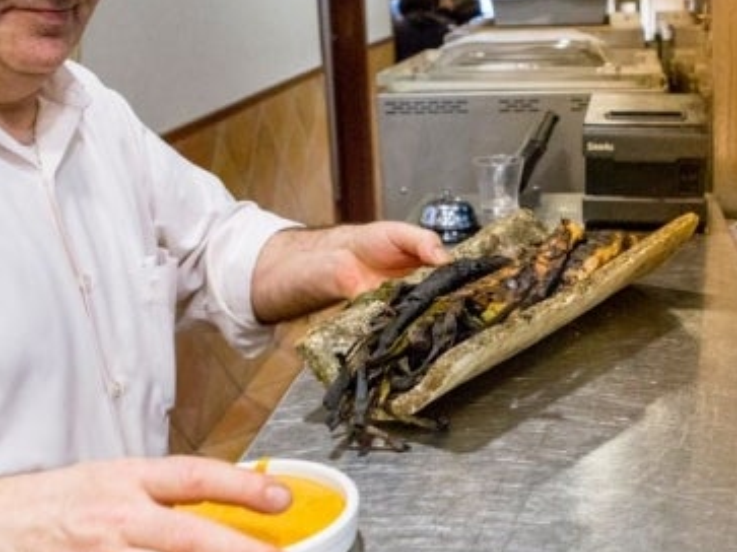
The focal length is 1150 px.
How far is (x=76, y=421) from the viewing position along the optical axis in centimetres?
142

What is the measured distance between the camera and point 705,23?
2.15 m

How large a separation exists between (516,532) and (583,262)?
541 millimetres

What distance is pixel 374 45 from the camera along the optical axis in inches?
249

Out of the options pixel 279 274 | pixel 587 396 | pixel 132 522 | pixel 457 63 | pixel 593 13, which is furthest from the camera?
pixel 593 13

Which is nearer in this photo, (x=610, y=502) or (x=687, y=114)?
(x=610, y=502)

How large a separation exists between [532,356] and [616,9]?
420 centimetres

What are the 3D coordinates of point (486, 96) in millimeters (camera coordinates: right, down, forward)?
(272, -416, 2633)

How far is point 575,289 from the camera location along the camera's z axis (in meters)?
1.30

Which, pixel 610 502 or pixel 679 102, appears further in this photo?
pixel 679 102

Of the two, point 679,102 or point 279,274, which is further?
point 679,102

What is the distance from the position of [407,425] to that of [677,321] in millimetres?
443

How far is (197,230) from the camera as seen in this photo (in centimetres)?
178

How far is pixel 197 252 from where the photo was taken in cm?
178

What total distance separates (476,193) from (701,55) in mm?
568

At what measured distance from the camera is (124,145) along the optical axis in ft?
5.50

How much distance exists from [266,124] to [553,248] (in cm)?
327

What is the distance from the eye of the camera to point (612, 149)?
181 cm

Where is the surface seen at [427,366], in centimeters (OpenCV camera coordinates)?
(6, 9, 114)

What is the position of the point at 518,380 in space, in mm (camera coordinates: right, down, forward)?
(162, 112, 1235)

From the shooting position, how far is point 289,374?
4394 millimetres

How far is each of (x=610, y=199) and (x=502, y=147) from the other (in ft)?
2.71

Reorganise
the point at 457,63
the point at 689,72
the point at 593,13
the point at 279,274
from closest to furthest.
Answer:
the point at 279,274, the point at 689,72, the point at 457,63, the point at 593,13
